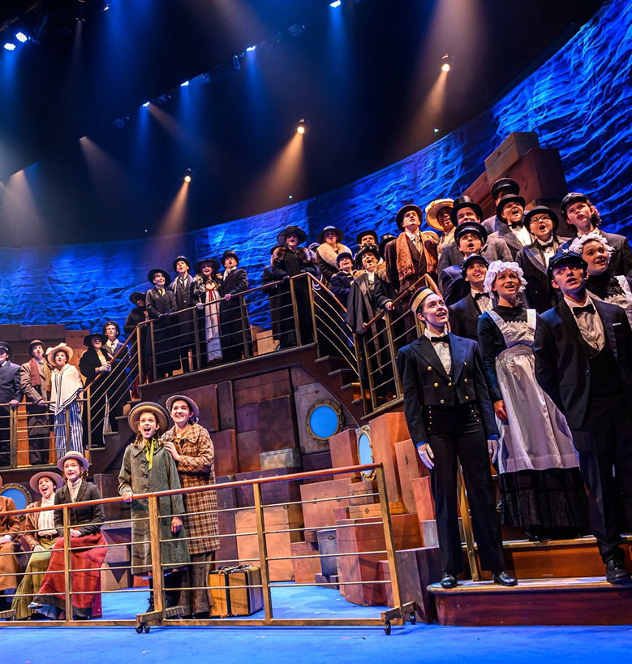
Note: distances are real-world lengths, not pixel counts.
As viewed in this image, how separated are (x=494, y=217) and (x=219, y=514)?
443cm

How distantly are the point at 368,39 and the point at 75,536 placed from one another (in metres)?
8.63

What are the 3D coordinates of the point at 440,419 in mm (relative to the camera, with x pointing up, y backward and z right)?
(-461, -3428, 660)

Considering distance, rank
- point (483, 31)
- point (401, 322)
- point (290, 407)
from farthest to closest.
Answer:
point (483, 31), point (290, 407), point (401, 322)

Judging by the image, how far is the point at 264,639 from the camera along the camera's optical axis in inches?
139

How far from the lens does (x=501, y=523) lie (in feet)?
12.3

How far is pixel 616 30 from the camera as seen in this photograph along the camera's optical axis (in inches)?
313

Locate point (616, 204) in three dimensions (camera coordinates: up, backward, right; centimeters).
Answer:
(154, -786, 364)

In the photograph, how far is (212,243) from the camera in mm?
13016

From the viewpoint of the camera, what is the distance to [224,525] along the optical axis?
24.1 ft

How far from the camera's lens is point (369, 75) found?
10.9m

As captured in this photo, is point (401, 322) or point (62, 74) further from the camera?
point (62, 74)

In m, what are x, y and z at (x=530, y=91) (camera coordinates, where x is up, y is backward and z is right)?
(3.46, -9.34, 3.10)

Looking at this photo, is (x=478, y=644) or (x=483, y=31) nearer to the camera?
(x=478, y=644)

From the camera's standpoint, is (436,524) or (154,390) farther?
(154,390)

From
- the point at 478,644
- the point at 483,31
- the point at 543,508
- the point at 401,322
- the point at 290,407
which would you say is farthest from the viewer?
the point at 483,31

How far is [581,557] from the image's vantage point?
3287 millimetres

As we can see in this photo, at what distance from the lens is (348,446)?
20.5 ft

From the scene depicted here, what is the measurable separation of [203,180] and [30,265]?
3.85 meters

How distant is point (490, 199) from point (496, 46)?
11.8 ft

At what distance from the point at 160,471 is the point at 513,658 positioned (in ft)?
9.53

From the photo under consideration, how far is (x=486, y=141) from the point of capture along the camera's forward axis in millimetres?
10016

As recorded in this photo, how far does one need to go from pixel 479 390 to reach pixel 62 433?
706 centimetres
